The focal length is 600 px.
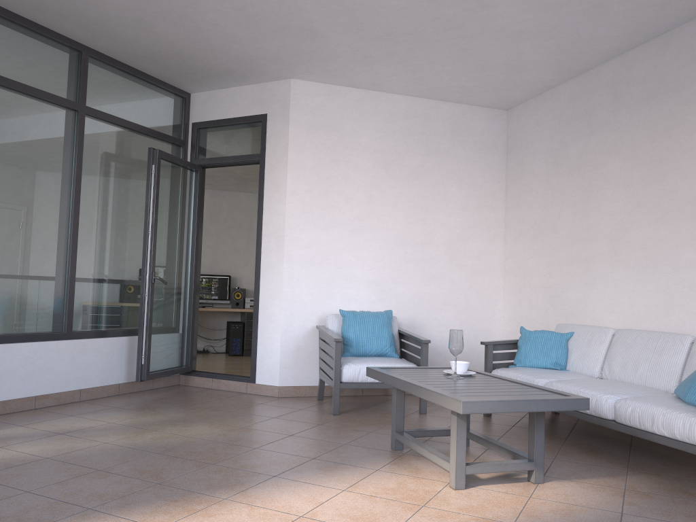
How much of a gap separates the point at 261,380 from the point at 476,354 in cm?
215

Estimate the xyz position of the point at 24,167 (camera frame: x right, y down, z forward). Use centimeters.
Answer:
(-241, -70, 449)

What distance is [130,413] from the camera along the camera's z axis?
14.7ft

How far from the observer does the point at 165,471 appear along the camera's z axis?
10.2ft

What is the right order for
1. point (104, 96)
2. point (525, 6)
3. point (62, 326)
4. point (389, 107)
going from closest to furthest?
point (525, 6)
point (62, 326)
point (104, 96)
point (389, 107)

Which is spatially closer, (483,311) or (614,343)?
(614,343)

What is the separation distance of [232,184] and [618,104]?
6.16m

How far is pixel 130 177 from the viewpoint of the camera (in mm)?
5408

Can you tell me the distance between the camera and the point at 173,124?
5.89 metres

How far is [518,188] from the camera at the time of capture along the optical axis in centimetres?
599

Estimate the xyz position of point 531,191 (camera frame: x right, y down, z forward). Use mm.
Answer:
(1761, -667, 5775)

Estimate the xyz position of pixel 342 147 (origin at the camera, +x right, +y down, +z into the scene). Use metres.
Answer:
(-0.05, -1.07, 5.67)

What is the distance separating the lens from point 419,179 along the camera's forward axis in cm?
590

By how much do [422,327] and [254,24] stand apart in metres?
3.11

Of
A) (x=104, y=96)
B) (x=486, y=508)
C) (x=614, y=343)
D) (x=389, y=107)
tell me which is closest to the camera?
(x=486, y=508)

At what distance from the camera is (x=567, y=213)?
5.26 meters

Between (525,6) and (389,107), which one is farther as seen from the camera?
(389,107)

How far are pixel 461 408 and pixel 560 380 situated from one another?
5.55ft

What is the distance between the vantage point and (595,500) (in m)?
2.88

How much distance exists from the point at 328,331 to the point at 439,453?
6.68 feet

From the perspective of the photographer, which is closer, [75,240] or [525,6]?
[525,6]

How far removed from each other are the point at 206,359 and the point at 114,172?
4.36 metres

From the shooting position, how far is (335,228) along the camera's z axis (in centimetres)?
561
